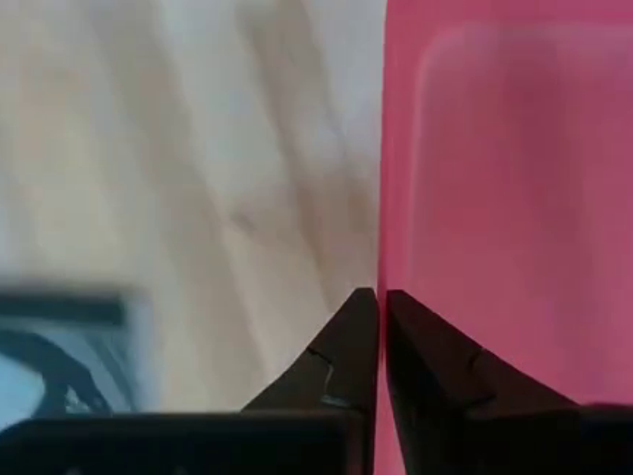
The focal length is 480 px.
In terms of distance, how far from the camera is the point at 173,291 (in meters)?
0.200

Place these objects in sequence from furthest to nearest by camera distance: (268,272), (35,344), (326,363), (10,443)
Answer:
1. (35,344)
2. (268,272)
3. (326,363)
4. (10,443)

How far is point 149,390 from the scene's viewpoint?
210mm

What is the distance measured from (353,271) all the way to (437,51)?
0.273 feet

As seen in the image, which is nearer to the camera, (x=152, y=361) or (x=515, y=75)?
(x=515, y=75)

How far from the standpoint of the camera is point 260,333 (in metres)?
0.196

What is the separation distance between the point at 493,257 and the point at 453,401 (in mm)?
118

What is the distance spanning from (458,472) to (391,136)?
12.6cm

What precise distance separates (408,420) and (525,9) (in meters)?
0.135

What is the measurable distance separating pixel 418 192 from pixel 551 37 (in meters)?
0.066

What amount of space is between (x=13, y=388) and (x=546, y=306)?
9.09 inches

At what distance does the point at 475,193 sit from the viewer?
0.541 feet

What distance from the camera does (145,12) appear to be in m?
0.177

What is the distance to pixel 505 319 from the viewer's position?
17.2cm

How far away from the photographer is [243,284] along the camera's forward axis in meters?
0.193

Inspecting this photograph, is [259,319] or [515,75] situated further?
[259,319]

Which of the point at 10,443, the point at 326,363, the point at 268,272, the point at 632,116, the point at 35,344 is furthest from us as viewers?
the point at 35,344

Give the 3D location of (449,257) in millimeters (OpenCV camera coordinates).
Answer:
(48, 7, 171)

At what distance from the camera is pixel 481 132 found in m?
0.160

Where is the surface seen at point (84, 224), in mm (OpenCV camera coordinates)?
(-96, -6, 203)

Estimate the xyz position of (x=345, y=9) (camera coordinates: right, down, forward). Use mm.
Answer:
(10, -78, 161)

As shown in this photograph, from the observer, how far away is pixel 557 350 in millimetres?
171

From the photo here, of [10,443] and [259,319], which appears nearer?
[10,443]
